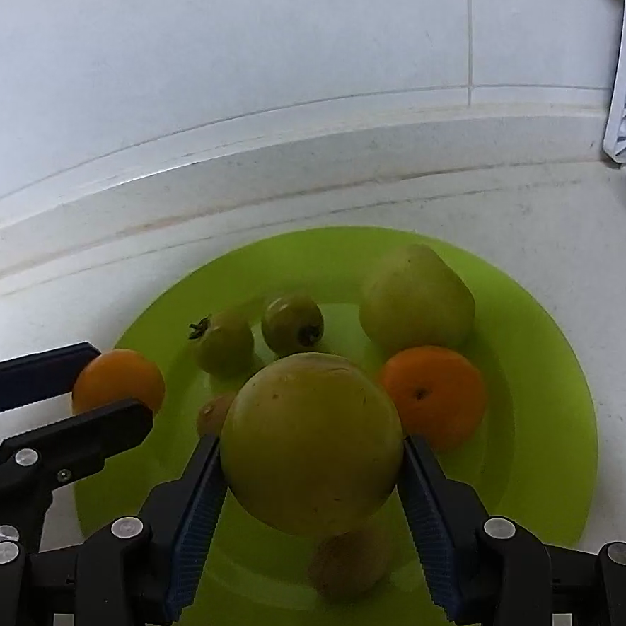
How far should the jaws open to grab the large yellow-green fruit at (313,442)? Round it. Tell me briefly.
Answer: About 4 cm across.
which is nearer, the plate at (540,477) or the large yellow-green fruit at (313,442)
Tell me briefly.
Answer: The large yellow-green fruit, by the look of it.
quick check: the pale green apple at (416,297) or the small orange at (433,396) closer to cam? Answer in a sentence.
Answer: The small orange is closer.
